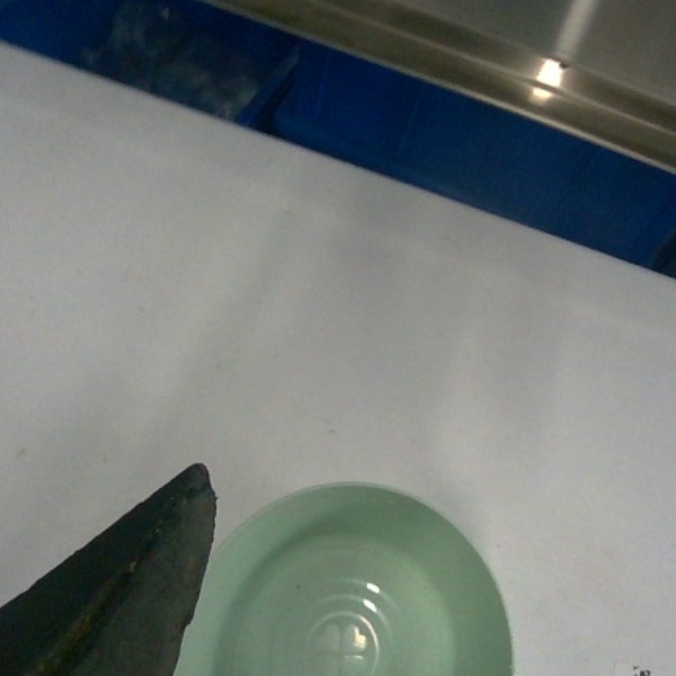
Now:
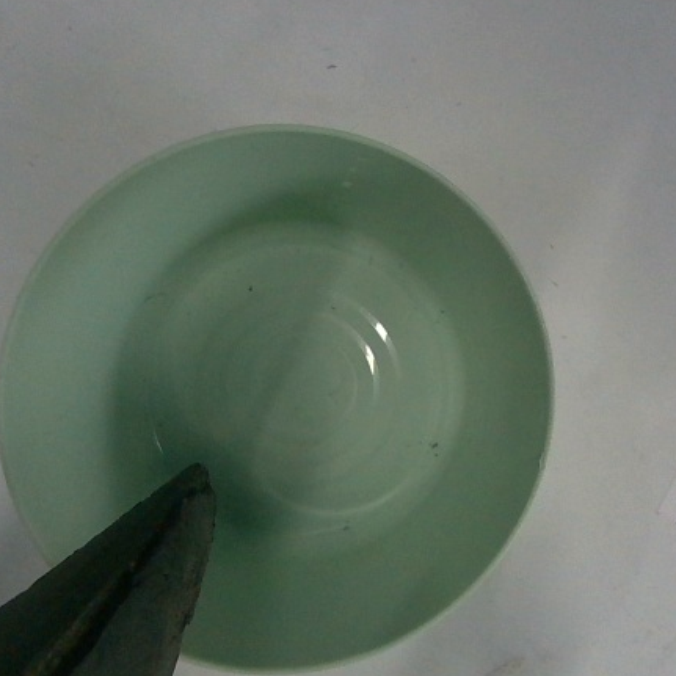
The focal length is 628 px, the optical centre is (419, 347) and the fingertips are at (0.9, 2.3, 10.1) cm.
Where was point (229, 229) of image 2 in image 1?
[282, 549]
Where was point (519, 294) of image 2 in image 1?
[476, 558]
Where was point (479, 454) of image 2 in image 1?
out of view
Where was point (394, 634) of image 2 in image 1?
out of view
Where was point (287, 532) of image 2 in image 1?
out of view
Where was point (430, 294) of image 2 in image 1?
[417, 568]
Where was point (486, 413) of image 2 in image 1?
[471, 646]
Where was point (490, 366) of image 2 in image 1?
[467, 611]
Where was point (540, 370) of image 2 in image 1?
[499, 608]
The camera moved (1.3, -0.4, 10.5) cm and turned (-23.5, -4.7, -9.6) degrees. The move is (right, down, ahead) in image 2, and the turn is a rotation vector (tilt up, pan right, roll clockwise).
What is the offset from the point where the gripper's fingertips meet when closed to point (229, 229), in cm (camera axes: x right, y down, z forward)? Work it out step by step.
Same point in image 1: (282, 549)
Lens distortion: small
Without the rotation = (282, 549) rotated by (23.5, 4.7, 9.6) degrees = (331, 265)
Disparity in x = 331 − 229 = 102 px
Pixels from centre = 331 − 419 = -88 px
Depth = (focal length × move right − pixels from centre × move ahead) / disparity = (628 × 1.3 − (-88) × 10.5) / 102 = (816.4 − (-924)) / 102 = 1740.4 / 102 = 17.1 cm
Right of the camera = (x − centre x) × depth / focal length = (229 − 419) × 17.1 / 628 = -5.2 cm
Down from the camera = (y − centre y) × depth / focal length = (229 − 347) × 17.1 / 628 = -3.2 cm
From the fingertips = (right, down, depth) − fingertips = (-5.2, -3.2, 17.1) − (0.9, 2.3, 10.1) = (-6.1, -5.5, 7.0) cm
If I closed now, would that point be between the fingertips? no
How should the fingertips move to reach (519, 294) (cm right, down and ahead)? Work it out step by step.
Same point in image 1: (476, 558)
Lens distortion: small, but the point shifts too little to triangulate reliably
Depth ≈ 15.8 cm
Right of the camera = (x − centre x) × depth / focal length = (519 − 419) × 15.8 / 628 = 2.5 cm
Down from the camera = (y − centre y) × depth / focal length = (294 − 347) × 15.8 / 628 = -1.3 cm
From the fingertips = (right, down, depth) − fingertips = (2.5, -1.3, 15.8) − (0.9, 2.3, 10.1) = (1.6, -3.6, 5.7) cm
If I closed now, would that point be between the fingertips? no
